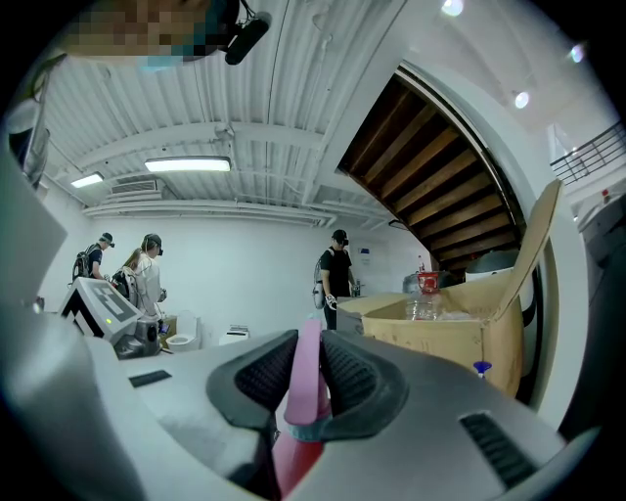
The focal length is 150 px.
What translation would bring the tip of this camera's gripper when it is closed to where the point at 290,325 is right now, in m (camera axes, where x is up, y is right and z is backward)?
(-1.116, -0.383, -2.109)

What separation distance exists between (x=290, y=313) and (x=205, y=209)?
2.171 meters

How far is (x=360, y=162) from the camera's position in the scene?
5.146 feet

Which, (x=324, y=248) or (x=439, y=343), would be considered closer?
(x=439, y=343)

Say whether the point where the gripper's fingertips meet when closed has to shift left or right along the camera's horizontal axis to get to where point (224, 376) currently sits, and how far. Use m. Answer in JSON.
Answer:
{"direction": "left", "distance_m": 0.027}

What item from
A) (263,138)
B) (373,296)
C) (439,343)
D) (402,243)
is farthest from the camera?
(402,243)

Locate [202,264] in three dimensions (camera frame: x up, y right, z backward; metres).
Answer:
(-0.197, -1.808, -2.067)

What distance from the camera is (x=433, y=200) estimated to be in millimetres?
1477

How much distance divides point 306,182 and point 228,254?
1.672m

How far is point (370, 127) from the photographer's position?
48.75 inches

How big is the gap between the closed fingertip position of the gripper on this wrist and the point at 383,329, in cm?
48.7

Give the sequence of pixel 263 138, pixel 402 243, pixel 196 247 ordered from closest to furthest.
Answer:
pixel 263 138 → pixel 196 247 → pixel 402 243

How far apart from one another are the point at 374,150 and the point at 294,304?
240.8 centimetres

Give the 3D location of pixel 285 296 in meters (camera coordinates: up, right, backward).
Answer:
(-0.722, -0.474, -2.319)

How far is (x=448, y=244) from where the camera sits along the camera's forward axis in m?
1.675

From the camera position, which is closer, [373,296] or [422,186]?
[373,296]

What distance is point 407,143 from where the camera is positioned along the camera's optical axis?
110.0cm

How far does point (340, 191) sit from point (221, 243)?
7.064ft

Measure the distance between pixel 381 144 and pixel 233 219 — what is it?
8.169 ft

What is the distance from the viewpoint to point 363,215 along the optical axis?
2645mm

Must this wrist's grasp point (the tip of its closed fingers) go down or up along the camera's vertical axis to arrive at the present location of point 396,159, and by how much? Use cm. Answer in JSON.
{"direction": "up", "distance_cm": 105.0}

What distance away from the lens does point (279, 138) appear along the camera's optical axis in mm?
1290

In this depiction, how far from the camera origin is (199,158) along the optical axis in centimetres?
117.6

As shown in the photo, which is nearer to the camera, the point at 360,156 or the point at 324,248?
the point at 360,156

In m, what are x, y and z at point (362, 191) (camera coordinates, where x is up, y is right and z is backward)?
(0.911, 0.714, -2.048)

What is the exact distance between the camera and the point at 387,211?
2.668m

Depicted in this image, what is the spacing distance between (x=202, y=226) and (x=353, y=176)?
2545 millimetres
